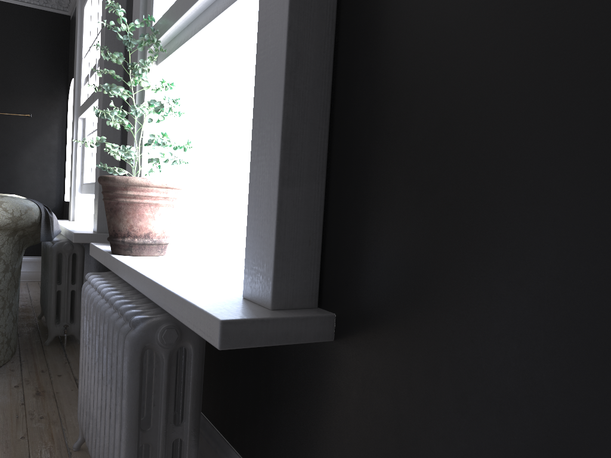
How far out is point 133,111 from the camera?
2220 mm

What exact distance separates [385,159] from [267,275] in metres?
0.41

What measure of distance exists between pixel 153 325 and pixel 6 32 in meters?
6.69

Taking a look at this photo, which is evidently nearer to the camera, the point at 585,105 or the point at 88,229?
the point at 585,105

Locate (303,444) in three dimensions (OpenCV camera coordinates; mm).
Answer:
(-6, 546, 1408)

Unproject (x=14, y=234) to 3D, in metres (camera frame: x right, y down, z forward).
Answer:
(-1.91, -0.04, 3.46)

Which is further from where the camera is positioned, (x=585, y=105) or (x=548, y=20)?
(x=548, y=20)

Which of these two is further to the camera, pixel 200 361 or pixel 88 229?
pixel 88 229

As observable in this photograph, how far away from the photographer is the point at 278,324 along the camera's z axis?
121cm

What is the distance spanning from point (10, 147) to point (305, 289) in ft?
22.1

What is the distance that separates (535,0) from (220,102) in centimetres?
230

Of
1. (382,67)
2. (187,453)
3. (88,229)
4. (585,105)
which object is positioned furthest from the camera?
(88,229)

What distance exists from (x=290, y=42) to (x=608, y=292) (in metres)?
0.88

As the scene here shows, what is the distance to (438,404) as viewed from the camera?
0.98 m

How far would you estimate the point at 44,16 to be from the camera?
6830 mm

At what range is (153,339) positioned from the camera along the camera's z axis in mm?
1562

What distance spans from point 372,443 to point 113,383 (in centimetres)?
94

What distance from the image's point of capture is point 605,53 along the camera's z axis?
723 mm

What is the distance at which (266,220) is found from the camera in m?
1.32

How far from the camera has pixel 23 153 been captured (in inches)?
269

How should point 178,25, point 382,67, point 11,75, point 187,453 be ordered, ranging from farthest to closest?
point 11,75, point 178,25, point 187,453, point 382,67

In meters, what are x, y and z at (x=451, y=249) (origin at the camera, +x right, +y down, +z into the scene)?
(0.27, 0.02, 0.96)

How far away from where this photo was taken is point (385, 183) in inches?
44.6
